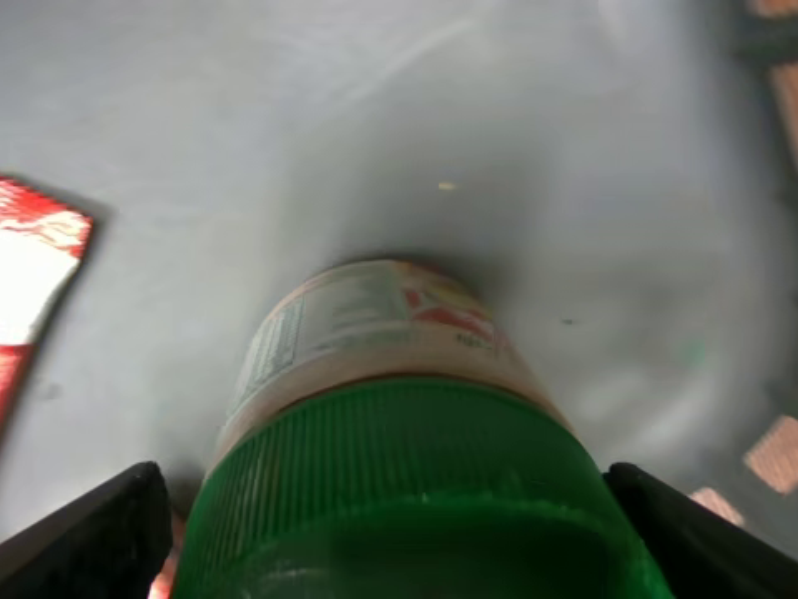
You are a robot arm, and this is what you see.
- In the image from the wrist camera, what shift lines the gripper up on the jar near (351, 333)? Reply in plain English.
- Move 0 inches to the left and 1 inch up.
